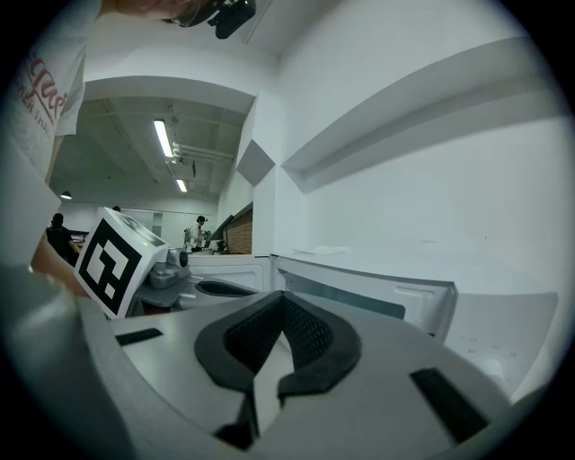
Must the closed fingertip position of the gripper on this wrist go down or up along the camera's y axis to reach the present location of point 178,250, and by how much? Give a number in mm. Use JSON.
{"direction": "up", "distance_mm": 23}

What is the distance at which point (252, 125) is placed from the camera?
73.8 cm

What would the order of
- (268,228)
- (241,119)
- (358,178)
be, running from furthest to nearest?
(241,119) > (268,228) > (358,178)

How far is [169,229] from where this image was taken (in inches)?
152.51

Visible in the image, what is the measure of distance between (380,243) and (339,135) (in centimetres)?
47.3

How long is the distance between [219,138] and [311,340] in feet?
11.518

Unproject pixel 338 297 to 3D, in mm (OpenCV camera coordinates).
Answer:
(202, 278, 462)

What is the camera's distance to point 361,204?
50.2cm

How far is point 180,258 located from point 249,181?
1041 mm

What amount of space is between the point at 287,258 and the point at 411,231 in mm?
402

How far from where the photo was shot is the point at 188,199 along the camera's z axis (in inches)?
166.66

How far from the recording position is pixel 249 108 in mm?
948

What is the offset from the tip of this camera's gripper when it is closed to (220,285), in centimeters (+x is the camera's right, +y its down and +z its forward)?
(-7.2, 2.0, 4.2)

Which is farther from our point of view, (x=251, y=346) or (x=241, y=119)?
(x=241, y=119)

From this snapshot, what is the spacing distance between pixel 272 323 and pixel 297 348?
2.6cm

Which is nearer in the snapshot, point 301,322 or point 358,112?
point 301,322

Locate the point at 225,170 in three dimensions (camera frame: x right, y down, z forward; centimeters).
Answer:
(-178.0, -162.4, 363.6)

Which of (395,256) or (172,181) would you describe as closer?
(395,256)

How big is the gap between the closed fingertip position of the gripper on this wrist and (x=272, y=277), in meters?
0.248

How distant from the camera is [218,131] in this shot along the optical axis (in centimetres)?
233.0

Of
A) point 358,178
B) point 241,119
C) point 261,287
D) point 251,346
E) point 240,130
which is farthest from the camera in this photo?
point 240,130

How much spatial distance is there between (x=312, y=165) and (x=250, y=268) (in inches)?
27.43

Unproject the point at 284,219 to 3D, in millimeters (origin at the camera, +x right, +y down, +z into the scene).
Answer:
(-6, -31, 741)

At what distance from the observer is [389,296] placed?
12.1 centimetres

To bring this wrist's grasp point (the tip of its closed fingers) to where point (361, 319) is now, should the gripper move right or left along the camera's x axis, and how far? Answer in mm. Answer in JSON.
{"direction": "right", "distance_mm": 49}

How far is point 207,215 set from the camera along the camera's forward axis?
4.491m

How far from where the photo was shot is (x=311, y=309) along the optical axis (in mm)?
75
